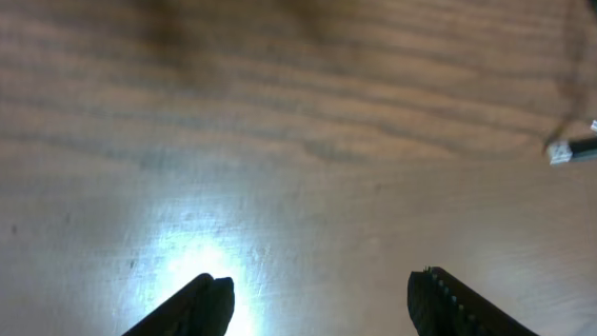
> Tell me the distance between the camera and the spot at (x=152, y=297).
18.0 centimeters.
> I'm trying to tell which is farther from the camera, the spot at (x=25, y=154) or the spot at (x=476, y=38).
The spot at (x=476, y=38).
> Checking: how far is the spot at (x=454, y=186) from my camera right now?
22.3 centimeters.
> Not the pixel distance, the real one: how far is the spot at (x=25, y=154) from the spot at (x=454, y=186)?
23.1 centimeters.
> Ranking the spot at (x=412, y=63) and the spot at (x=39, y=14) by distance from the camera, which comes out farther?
The spot at (x=412, y=63).
